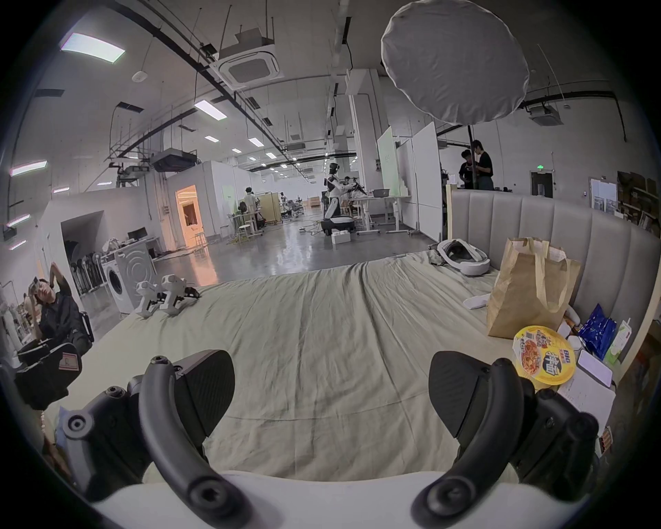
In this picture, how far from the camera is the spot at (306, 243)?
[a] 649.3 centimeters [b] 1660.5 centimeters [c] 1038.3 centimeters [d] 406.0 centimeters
d
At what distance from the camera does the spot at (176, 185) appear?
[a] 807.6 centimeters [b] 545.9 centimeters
b
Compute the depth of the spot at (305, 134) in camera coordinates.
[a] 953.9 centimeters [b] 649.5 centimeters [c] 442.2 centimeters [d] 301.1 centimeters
b
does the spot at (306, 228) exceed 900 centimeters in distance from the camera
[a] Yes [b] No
b
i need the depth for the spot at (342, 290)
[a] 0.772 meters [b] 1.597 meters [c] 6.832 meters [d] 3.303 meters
a
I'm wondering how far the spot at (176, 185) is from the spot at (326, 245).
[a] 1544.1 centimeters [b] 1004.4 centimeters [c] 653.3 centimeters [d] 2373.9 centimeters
c
